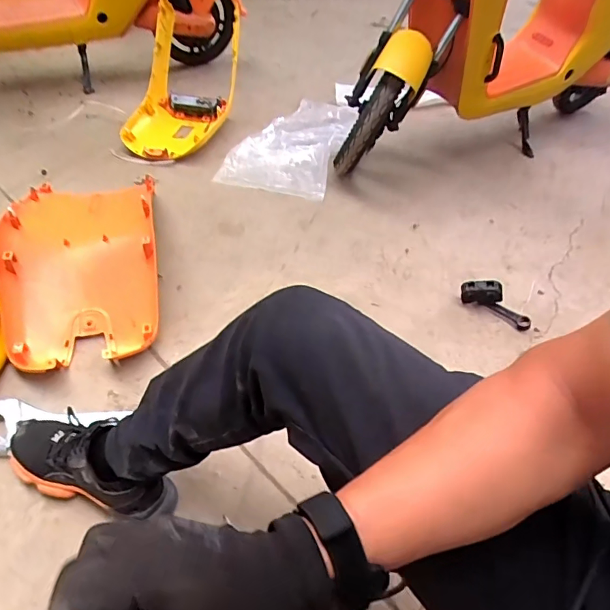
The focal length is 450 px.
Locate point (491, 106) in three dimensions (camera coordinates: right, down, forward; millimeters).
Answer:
(609, -650, 1493)

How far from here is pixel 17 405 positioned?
76.9 cm

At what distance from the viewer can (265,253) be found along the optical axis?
1120 millimetres

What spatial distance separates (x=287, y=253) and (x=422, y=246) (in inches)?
14.08

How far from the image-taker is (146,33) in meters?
1.966

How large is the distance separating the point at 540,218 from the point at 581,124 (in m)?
0.932

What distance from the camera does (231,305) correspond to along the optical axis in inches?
37.55

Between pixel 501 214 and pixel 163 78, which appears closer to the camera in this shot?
pixel 501 214

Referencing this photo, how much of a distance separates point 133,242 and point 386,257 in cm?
61.9

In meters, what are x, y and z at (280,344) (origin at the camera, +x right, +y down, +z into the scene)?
(-0.022, 0.035, 0.407)

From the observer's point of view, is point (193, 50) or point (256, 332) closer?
point (256, 332)

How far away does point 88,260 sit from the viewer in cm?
94.2

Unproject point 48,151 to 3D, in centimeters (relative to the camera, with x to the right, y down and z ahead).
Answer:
(-85.6, -51.2, 148.5)

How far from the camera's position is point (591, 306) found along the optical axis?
3.521ft

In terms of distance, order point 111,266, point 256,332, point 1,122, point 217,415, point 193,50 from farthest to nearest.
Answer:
point 193,50 > point 1,122 > point 111,266 > point 217,415 > point 256,332

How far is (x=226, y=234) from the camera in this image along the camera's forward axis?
3.911 ft

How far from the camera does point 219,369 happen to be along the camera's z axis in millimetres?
477

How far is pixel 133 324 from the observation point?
893mm

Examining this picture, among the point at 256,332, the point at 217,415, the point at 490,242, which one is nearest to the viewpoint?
the point at 256,332

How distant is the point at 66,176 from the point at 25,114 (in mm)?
495

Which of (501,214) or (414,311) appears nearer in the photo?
(414,311)

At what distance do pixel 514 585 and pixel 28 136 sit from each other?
1810 mm

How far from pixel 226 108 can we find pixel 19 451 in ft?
4.624
